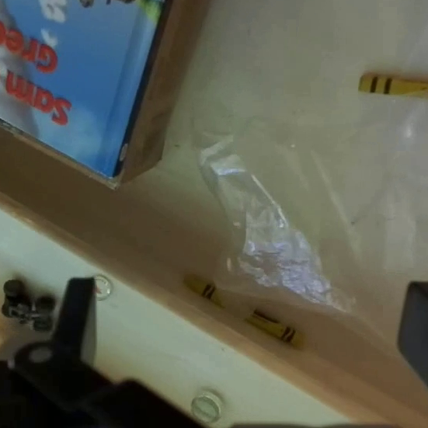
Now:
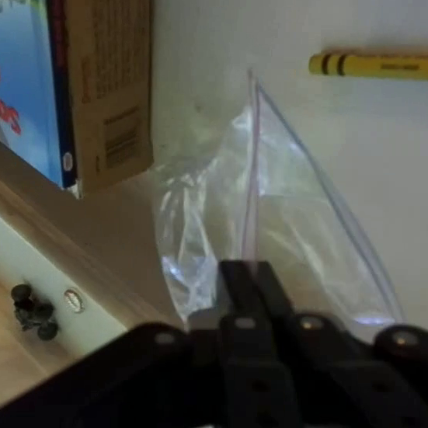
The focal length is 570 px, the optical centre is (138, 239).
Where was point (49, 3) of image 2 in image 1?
[164, 6]
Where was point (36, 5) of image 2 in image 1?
[145, 6]
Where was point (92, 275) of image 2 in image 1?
[114, 263]
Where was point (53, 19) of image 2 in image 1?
[161, 20]
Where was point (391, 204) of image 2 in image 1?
[400, 192]
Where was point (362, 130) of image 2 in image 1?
[388, 136]
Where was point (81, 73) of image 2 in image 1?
[156, 71]
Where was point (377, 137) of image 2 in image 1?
[399, 141]
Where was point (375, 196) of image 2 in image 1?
[388, 186]
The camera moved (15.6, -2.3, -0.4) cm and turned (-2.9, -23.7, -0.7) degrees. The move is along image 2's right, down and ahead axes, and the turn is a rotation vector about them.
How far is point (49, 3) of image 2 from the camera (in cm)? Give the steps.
Same point in image 1: (164, 6)
Lens distortion: small
With the camera's turn undone = (164, 6) rotated by (2.9, 23.7, 0.7) degrees = (428, -57)
Disparity in x = 428 - 49 = 379 px
Pixels from centre = 428 - 138 = 290 px
Depth = (focal length * move right - pixels from centre * move ahead) / disparity = (570 * 15.6 - 290 * (-0.4)) / 379 = (8892 - (-116)) / 379 = 9008 / 379 = 23.8 cm
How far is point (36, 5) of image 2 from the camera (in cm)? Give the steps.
Same point in image 1: (145, 6)
Lens distortion: small
With the camera's turn undone = (145, 6) rotated by (2.9, 23.7, 0.7) degrees = (404, -53)
Disparity in x = 404 - 36 = 368 px
Pixels from centre = 404 - 138 = 266 px
Depth = (focal length * move right - pixels from centre * move ahead) / disparity = (570 * 15.6 - 266 * (-0.4)) / 368 = (8892 - (-106.4)) / 368 = 8998.4 / 368 = 24.5 cm
